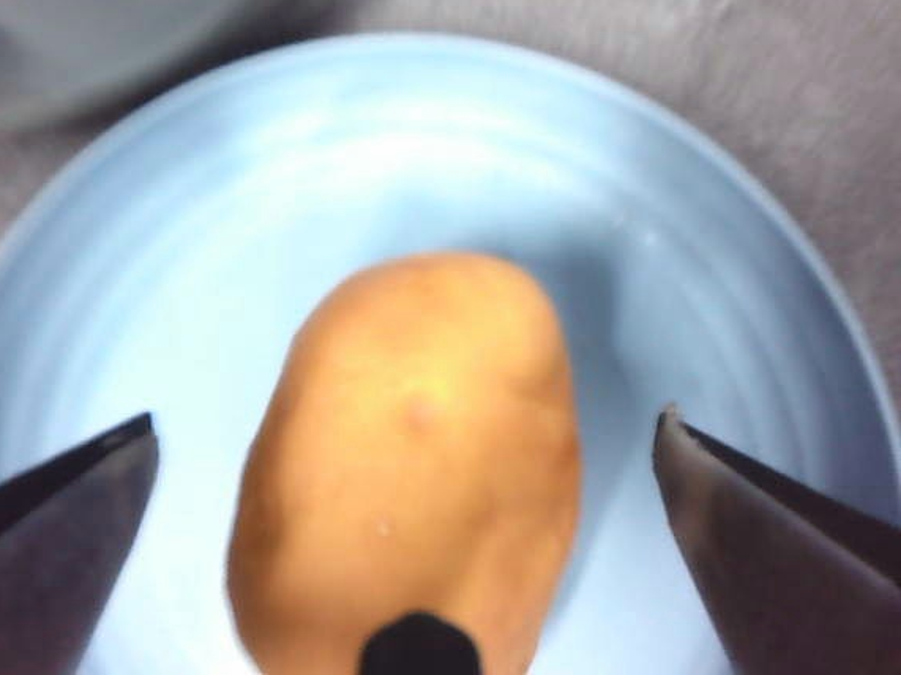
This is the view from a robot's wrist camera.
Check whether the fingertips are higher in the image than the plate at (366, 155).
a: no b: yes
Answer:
a
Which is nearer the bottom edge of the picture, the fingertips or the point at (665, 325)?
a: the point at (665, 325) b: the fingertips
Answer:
b
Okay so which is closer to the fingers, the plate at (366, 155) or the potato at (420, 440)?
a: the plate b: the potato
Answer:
b
